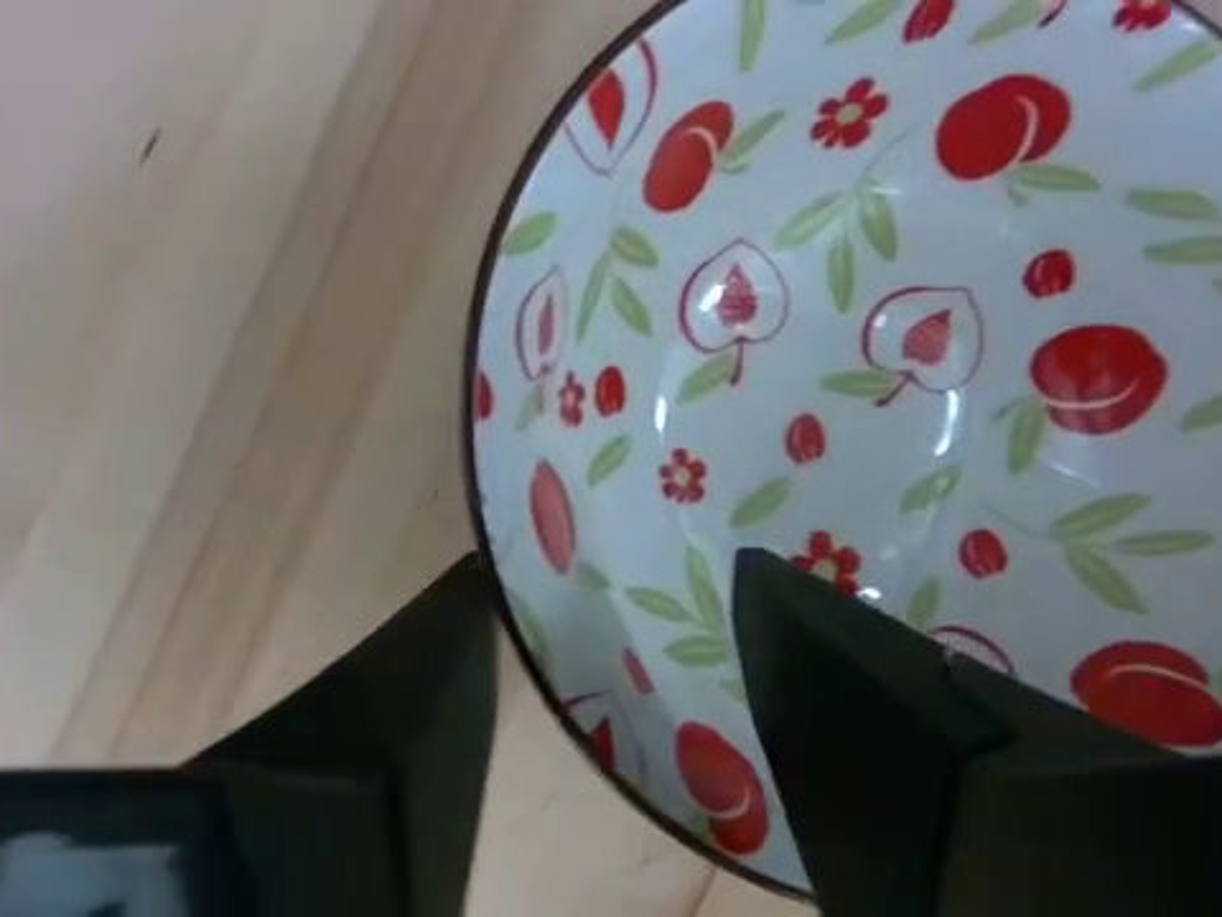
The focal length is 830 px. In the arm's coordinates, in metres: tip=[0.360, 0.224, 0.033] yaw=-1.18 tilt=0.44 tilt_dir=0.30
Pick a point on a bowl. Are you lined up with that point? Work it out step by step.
Bowl: at (920, 329)
Going straight down, the gripper lands at: (628, 590)
Offset right in the picture ≈ 0.053 m
Offset up in the picture ≈ 0.043 m
Picture right, in the arm's axes = (cos(yaw), sin(yaw)) = (cos(-1.18), sin(-1.18)) = (0.381, -0.925)
Picture up, in the arm's axes = (-sin(yaw), cos(yaw)) = (0.925, 0.381)
Move = offset right · picture right + offset up · picture up = 0.053 · (0.381, -0.925) + 0.043 · (0.925, 0.381) = (0.060, -0.033) m
Target = tip + move = (0.360, 0.224) + (0.060, -0.033) = (0.420, 0.191) m
Distance to move = √(0.060² + (-0.033)²) = 0.068 m
Lined up (within 0.02 m)? 0.068 ≥ 0.02, so no
